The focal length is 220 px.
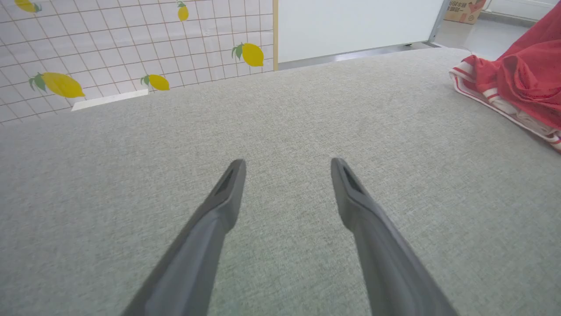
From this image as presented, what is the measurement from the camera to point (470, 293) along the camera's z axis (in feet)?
0.376

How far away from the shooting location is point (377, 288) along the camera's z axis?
6.0cm

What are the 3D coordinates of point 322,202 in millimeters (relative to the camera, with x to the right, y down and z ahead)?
(30, 37, 151)

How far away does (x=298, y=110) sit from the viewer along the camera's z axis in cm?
23.8

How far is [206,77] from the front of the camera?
77.9 centimetres

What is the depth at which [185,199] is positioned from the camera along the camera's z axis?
0.491 feet

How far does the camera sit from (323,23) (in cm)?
103.2

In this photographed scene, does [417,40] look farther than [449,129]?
Yes

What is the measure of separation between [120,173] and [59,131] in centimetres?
11.9

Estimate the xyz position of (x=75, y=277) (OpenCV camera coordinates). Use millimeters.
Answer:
(-114, 71, 112)

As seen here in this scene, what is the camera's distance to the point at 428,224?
143 millimetres

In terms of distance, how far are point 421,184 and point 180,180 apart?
188 mm

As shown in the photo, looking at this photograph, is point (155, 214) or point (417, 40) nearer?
point (155, 214)

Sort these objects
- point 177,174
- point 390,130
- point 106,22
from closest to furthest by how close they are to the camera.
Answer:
point 177,174
point 390,130
point 106,22

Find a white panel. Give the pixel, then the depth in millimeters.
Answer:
(350, 26), 1106 millimeters

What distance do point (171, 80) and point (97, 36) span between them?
224mm

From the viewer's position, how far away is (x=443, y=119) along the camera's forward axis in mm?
232

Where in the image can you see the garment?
[517, 83]

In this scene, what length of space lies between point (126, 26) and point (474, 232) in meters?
0.839
